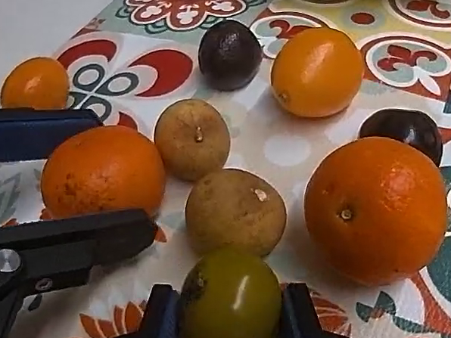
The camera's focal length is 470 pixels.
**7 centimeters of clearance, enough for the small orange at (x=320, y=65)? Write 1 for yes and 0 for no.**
1

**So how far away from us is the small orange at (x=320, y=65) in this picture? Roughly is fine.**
Estimated at 16 centimeters.

